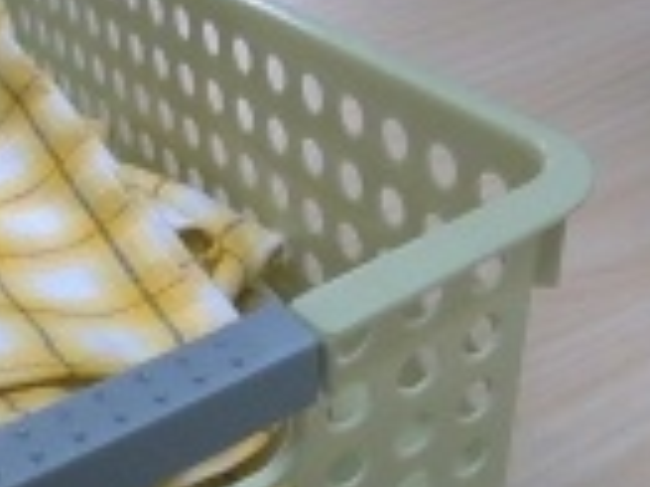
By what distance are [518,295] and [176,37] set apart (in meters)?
0.139

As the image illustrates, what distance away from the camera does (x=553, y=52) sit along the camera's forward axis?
0.433 m

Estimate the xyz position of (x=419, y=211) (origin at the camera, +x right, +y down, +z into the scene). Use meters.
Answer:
(0.019, -0.006, 0.226)

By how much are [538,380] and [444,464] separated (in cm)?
6.6

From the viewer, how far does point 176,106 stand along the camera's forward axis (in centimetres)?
30.8

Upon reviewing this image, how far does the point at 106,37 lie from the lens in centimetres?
33.5

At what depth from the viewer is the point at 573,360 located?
0.270 meters

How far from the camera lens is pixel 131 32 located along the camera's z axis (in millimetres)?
318

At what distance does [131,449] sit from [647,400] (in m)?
0.157

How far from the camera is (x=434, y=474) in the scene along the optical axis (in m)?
0.206

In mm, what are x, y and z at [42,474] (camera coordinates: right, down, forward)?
(-35, 29, 130)

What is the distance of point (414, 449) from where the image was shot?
19.9 centimetres

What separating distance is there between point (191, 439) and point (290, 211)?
13.2 cm

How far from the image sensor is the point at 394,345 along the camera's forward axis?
0.179 m

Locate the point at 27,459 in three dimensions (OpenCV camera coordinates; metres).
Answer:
(-0.037, 0.027, 0.131)

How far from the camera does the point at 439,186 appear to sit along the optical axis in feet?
0.713
